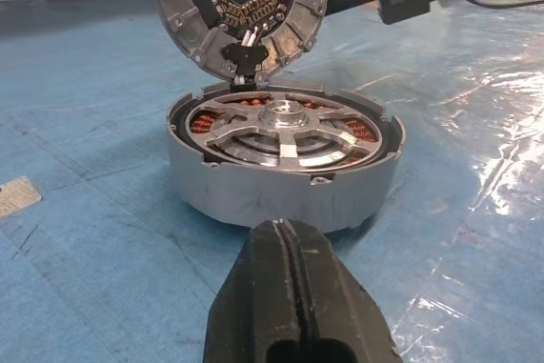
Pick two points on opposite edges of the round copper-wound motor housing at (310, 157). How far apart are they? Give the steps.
True size ≈ 8.0 cm
Endpoints: (168, 147), (395, 163)
Size in pixels = √((395 - 168)² + (163 - 147)²) = 228 px
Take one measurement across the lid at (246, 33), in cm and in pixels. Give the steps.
True size ≈ 6.8 cm
Endpoints: (170, 33), (316, 33)
Size in pixels = 316 - 170 = 146 px
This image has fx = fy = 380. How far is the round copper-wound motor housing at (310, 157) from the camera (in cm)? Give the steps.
Depth = focal length · true size / size in pixels = 380 · 8.0 / 228 = 13.3 cm
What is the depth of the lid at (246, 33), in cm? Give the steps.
Depth = focal length · true size / size in pixels = 380 · 6.8 / 146 = 17.7 cm
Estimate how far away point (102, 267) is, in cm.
12.7
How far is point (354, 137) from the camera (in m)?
0.134
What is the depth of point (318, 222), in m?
0.126
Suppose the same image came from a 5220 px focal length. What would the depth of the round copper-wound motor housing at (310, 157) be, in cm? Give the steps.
Depth = focal length · true size / size in pixels = 5220 · 8.0 / 228 = 183.2 cm
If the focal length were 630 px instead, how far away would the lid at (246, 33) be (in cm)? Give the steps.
Depth = focal length · true size / size in pixels = 630 · 6.8 / 146 = 29.3 cm
